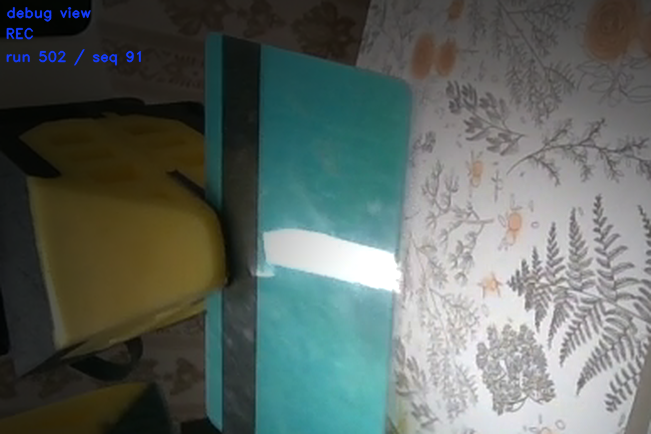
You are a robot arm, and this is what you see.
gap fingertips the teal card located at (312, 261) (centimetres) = 3.0
